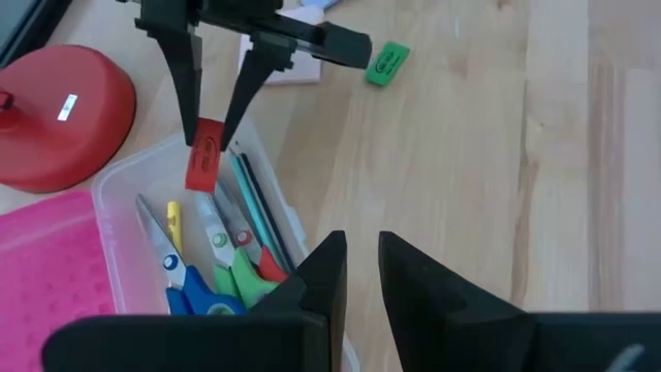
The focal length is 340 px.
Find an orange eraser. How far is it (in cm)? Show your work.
Location: (205, 150)
Edges: (199, 190), (212, 120)
Size in the image = √((212 - 199)² + (190 - 120)²) = 71 px
Physical size ≈ 5.0 cm
Distance = focal length × physical size / size in the image = 340 × 5.0 / 71 = 23.9 cm
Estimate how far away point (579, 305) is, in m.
0.215
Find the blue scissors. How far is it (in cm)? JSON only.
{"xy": [193, 300], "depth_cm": 21.3}
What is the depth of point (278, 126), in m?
0.290
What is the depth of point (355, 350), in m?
0.223
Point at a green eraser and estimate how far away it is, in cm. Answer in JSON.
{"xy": [390, 58], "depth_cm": 29.1}
